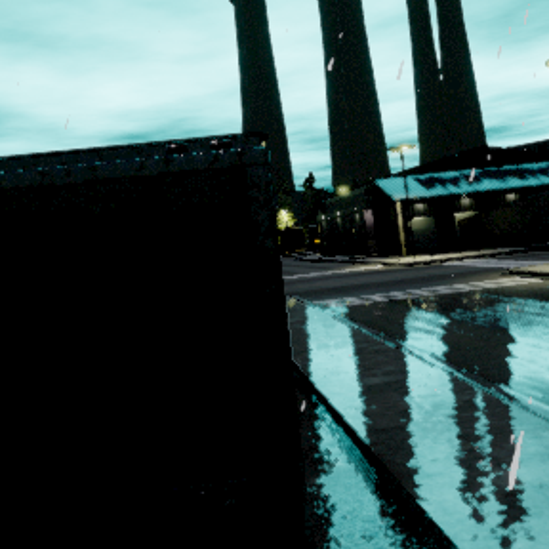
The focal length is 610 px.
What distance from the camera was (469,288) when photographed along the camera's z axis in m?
28.3

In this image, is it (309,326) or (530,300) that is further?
(530,300)

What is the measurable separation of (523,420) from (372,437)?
2113mm

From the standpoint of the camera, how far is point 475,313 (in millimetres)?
20760

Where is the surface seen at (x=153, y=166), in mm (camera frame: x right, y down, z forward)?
(-801, -727, 3952)

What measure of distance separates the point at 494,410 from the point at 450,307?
1371 cm

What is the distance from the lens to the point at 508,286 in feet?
89.9

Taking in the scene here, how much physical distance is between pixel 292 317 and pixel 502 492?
16.2 m

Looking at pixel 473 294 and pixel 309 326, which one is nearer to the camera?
pixel 309 326

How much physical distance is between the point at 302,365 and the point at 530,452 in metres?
6.91

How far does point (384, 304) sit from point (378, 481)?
17.9m

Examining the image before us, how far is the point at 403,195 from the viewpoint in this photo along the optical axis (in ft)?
188

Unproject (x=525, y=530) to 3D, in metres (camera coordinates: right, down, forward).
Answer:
(2.26, 2.27, 5.89)

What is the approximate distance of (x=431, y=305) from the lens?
23829 millimetres

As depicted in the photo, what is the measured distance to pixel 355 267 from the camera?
178 feet

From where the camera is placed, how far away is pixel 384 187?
5971 cm

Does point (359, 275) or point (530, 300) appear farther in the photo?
point (359, 275)

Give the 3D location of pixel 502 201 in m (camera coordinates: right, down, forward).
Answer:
(23.82, -8.01, 64.12)

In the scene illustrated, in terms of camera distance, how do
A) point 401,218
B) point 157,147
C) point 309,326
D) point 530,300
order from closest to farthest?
point 157,147 → point 309,326 → point 530,300 → point 401,218

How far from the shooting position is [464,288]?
93.5 feet

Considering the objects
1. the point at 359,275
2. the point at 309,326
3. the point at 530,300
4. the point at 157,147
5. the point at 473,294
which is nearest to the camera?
the point at 157,147

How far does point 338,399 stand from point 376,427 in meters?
1.79

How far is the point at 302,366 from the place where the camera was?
549 inches
